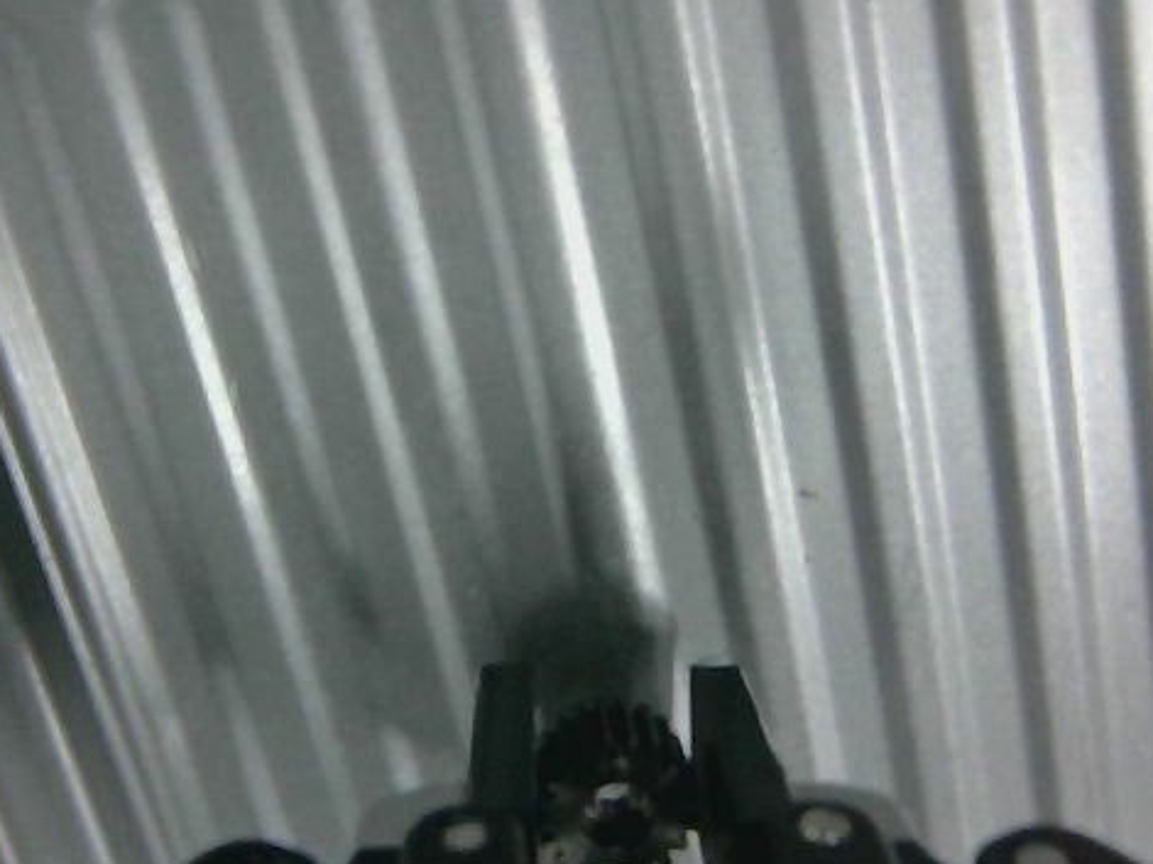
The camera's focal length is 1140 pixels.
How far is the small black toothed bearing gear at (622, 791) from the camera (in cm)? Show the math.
True size ≈ 1.5 cm
Edge pixels: (542, 791), (676, 791)
Size in the image = 676 - 542 = 134 px
Depth = focal length × true size / size in the image = 1140 × 1.5 / 134 = 12.8 cm
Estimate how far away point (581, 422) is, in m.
0.15
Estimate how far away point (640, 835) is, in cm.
13.5
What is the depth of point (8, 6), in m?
0.14
